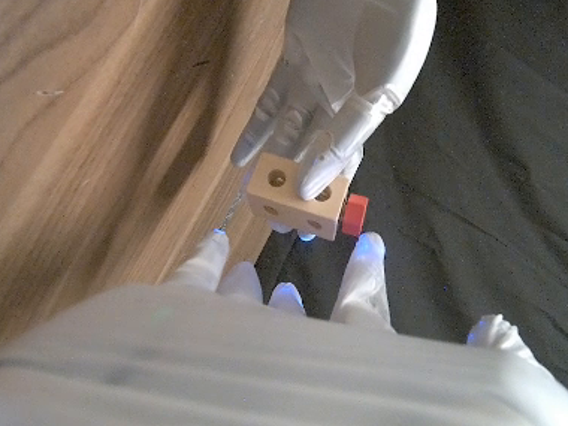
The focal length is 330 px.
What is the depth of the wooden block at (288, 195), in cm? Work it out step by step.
Real span ≈ 5.4 cm
Edges: (248, 183), (340, 211)
Span in the image = √((340 - 248)² + (211 - 183)²) = 96 px
Depth = focal length × real span / span in the image = 330 × 5.4 / 96 = 18.6 cm
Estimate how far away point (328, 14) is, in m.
0.21
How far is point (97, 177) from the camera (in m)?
0.20
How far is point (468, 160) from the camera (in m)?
0.75
